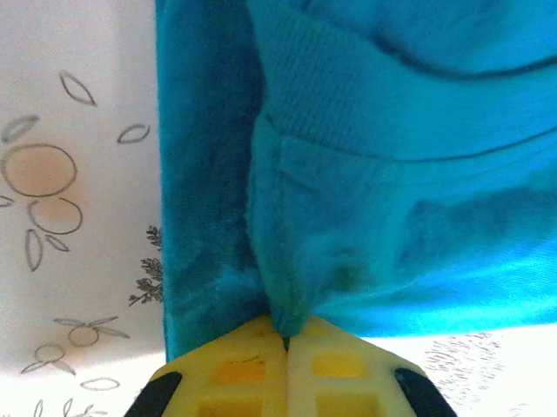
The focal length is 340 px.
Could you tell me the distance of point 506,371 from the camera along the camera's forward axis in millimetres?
150

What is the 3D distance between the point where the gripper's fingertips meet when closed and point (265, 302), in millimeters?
12

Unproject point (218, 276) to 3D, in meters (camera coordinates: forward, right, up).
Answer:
(0.085, -0.016, -0.017)

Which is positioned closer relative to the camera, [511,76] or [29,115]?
[29,115]

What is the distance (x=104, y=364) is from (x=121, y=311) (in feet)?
0.059

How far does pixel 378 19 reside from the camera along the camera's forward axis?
0.234 ft

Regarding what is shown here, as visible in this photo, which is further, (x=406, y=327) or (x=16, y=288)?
(x=406, y=327)

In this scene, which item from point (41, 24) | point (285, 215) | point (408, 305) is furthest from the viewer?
point (408, 305)

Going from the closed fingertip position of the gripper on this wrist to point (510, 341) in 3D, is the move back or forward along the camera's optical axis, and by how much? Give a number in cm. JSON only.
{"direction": "forward", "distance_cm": 4.7}

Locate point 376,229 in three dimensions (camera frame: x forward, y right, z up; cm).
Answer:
(8.8, 2.5, -0.5)

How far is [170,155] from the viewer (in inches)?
2.86

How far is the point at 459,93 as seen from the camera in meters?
0.082

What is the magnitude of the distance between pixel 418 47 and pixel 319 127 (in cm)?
2.9

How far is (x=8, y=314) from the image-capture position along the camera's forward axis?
0.077m

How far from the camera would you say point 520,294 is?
11.5 centimetres

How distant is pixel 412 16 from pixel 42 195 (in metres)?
0.087

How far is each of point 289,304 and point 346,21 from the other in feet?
0.215

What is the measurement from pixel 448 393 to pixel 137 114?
0.527 feet

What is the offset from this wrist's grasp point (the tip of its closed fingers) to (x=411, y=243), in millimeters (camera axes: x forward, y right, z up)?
(1, 34, 25)

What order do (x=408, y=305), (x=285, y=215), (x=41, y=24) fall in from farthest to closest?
(x=408, y=305)
(x=285, y=215)
(x=41, y=24)

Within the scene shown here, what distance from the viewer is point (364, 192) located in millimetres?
84

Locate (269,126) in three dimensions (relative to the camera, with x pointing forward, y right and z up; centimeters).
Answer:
(7.5, -0.3, 1.8)

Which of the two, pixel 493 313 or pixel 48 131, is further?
pixel 493 313

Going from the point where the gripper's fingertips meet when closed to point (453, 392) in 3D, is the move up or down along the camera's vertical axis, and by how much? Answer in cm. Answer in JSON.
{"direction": "down", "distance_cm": 4.5}

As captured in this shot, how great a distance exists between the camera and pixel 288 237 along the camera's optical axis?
0.082m

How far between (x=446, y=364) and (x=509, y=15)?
0.400 ft

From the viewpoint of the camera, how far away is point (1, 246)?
2.77 inches
